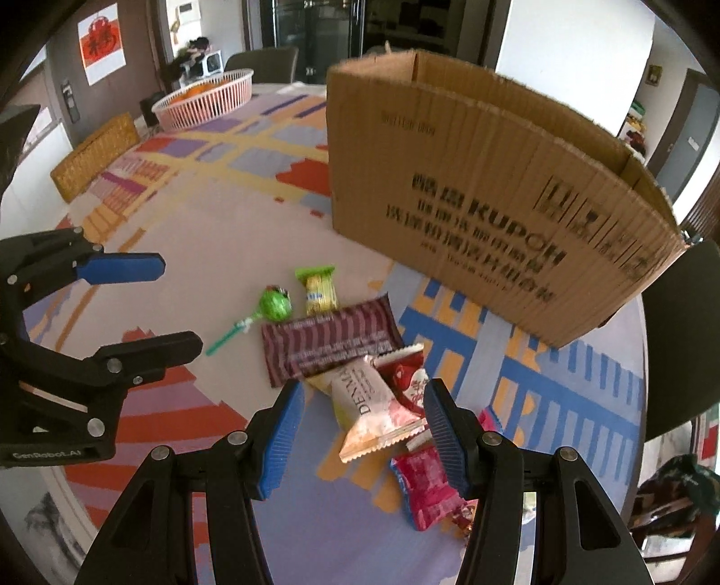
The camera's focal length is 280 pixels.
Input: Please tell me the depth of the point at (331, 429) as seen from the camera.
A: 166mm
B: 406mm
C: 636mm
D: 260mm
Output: A
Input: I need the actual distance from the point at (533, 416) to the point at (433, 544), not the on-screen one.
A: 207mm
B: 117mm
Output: B
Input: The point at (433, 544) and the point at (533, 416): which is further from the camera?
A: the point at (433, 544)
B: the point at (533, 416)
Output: B
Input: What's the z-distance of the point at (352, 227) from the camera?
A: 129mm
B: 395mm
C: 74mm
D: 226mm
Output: D
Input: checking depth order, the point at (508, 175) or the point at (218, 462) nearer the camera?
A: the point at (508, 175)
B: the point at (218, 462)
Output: B
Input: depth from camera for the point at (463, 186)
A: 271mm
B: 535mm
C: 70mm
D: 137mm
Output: D
